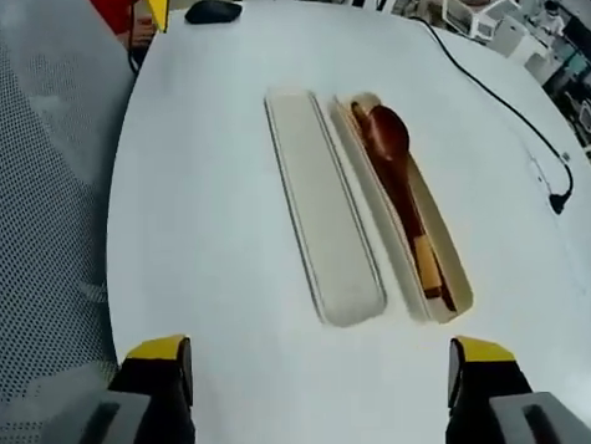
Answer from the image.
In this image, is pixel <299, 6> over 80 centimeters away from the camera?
no

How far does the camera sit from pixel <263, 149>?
23.7 centimeters

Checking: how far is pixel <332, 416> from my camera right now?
15.4 centimeters

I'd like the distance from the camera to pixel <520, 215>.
25.6 centimeters

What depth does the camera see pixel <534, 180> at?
29.4 centimeters

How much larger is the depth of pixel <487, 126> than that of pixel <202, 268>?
13.2 centimeters

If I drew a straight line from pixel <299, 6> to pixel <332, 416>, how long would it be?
62.4 centimeters

